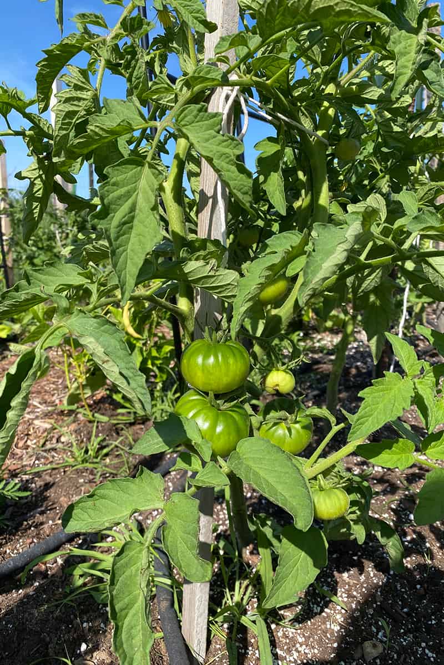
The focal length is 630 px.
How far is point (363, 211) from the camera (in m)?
0.552
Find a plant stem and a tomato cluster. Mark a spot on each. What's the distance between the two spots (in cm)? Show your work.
Plant stem: pixel (180, 228), depth ≈ 61.4 cm
Tomato cluster: pixel (216, 380), depth ≈ 59.3 cm
Difference across the image ≈ 15.1 cm
Depth difference = 61.4 - 59.3 = 2.1 cm
Straight-line distance = √(difference across the image² + depth difference²) = √(15.1² + 2.1²) = 15.2 cm
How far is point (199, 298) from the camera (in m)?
0.655
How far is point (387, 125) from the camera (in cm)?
68.8
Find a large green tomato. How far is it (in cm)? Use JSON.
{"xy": [216, 421], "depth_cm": 57.8}
